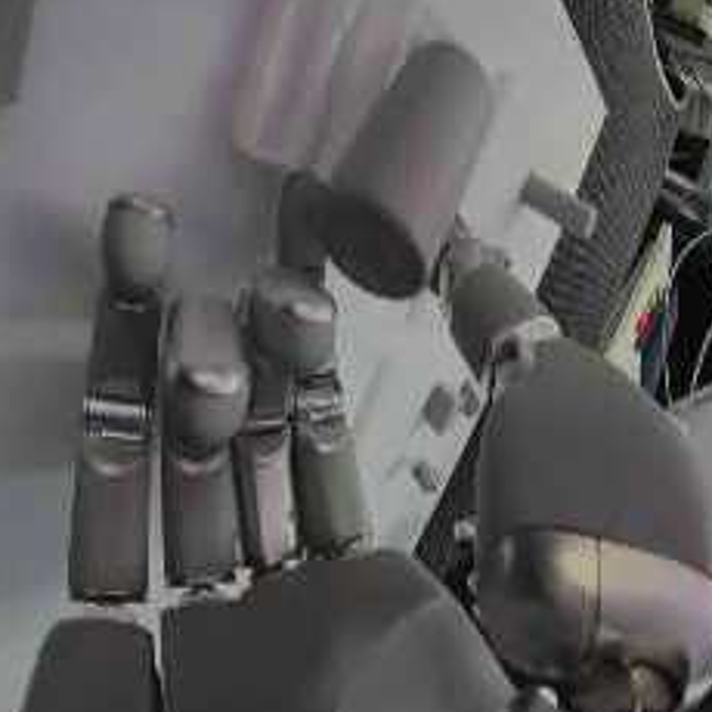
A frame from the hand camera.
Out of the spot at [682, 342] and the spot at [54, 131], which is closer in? The spot at [54, 131] is nearer.
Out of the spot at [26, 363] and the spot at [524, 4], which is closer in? The spot at [26, 363] is nearer.
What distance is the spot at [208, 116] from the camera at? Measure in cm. 10.1 cm from the camera.
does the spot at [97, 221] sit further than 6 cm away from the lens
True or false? True.
